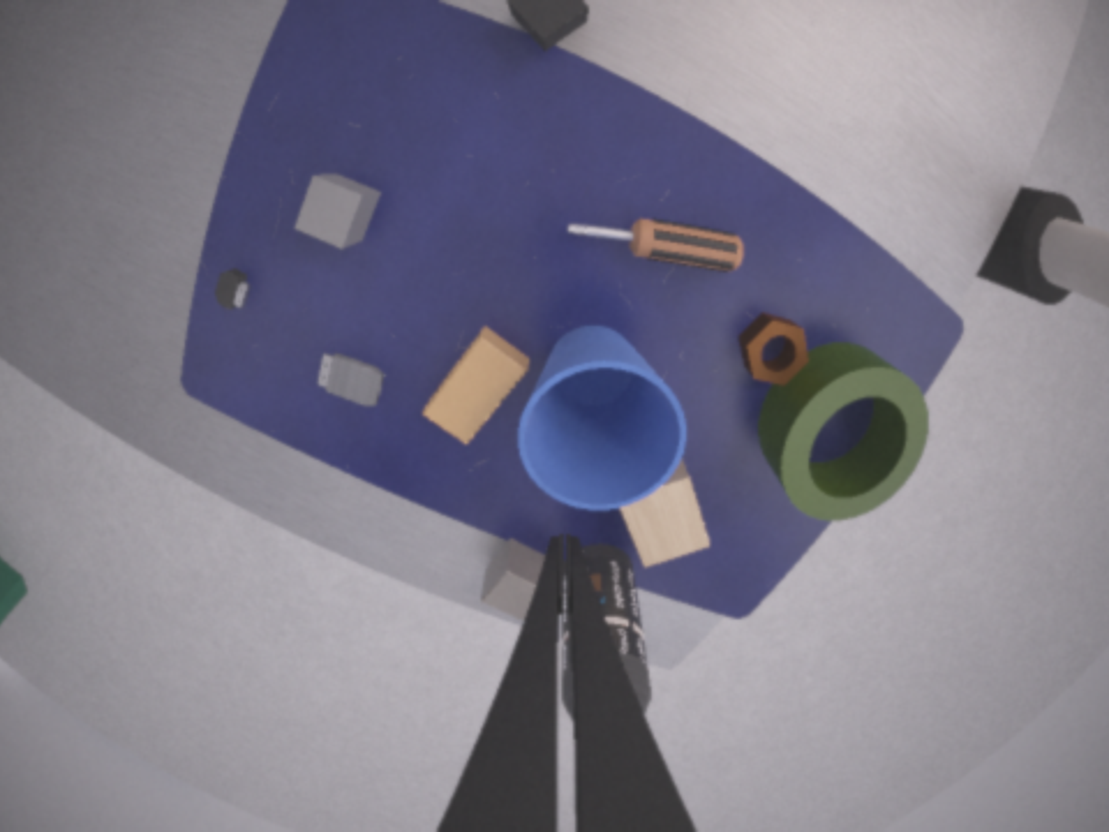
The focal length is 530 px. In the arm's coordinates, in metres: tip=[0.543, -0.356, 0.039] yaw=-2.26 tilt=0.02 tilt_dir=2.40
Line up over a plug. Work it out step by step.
Plug: pixel (352, 380)
Going straight down, the gripper lands at: (563, 365)
Error right in the image ≈ -0.139 m
Error up in the image ≈ -0.031 m
Image right, in the arm's axes = (cos(yaw), sin(yaw)) = (cos(-2.26), sin(-2.26)) = (-0.636, -0.772)
Image up, in the arm's axes = (-sin(yaw), cos(yaw)) = (0.772, -0.636)
Move = error right × image right + error up × image up = -0.139 × (-0.636, -0.772) + (-0.031) × (0.772, -0.636) = (0.064, 0.127) m
New position = tip + move = (0.543, -0.356) + (0.064, 0.127) = (0.607, -0.229) m
Distance to move = √(0.064² + 0.127²) = 0.142 m
Lined up before moving (within 0.02 m)? 0.142 ≥ 0.02, so no
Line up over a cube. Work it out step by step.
Cube: pixel (336, 209)
Going straight down, the gripper lands at: (563, 365)
Error right in the image ≈ -0.124 m
Error up in the image ≈ 0.081 m
Image right, in the arm's axes = (cos(yaw), sin(yaw)) = (cos(-2.26), sin(-2.26)) = (-0.636, -0.772)
Image up, in the arm's axes = (-sin(yaw), cos(yaw)) = (0.772, -0.636)
Move = error right × image right + error up × image up = -0.124 × (-0.636, -0.772) + 0.081 × (0.772, -0.636) = (0.141, 0.044) m
New position = tip + move = (0.543, -0.356) + (0.141, 0.044) = (0.684, -0.312) m
Distance to move = √(0.141² + 0.044²) = 0.148 m
Lined up before moving (within 0.02 m)? 0.148 ≥ 0.02, so no
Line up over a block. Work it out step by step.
Block: pixel (477, 384)
Going straight down, the gripper lands at: (563, 365)
Error right in the image ≈ -0.052 m
Error up in the image ≈ -0.030 m
Image right, in the arm's axes = (cos(yaw), sin(yaw)) = (cos(-2.26), sin(-2.26)) = (-0.636, -0.772)
Image up, in the arm's axes = (-sin(yaw), cos(yaw)) = (0.772, -0.636)
Move = error right × image right + error up × image up = -0.052 × (-0.636, -0.772) + (-0.030) × (0.772, -0.636) = (0.010, 0.059) m
New position = tip + move = (0.543, -0.356) + (0.010, 0.059) = (0.553, -0.297) m
Distance to move = √(0.010² + 0.059²) = 0.060 m
Lined up before moving (within 0.02 m)? 0.060 ≥ 0.02, so no
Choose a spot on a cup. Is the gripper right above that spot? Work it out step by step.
Cup: pixel (599, 424)
Going straight down, the gripper lands at: (563, 365)
Error right in the image ≈ 0.021 m
Error up in the image ≈ -0.055 m
Image right, in the arm's axes = (cos(yaw), sin(yaw)) = (cos(-2.26), sin(-2.26)) = (-0.636, -0.772)
Image up, in the arm's axes = (-sin(yaw), cos(yaw)) = (0.772, -0.636)
Move = error right × image right + error up × image up = 0.021 × (-0.636, -0.772) + (-0.055) × (0.772, -0.636) = (-0.056, 0.019) m
New position = tip + move = (0.543, -0.356) + (-0.056, 0.019) = (0.487, -0.337) m
Distance to move = √((-0.056)² + 0.019²) = 0.059 m
Lined up (within 0.02 m)? 0.059 ≥ 0.02, so no
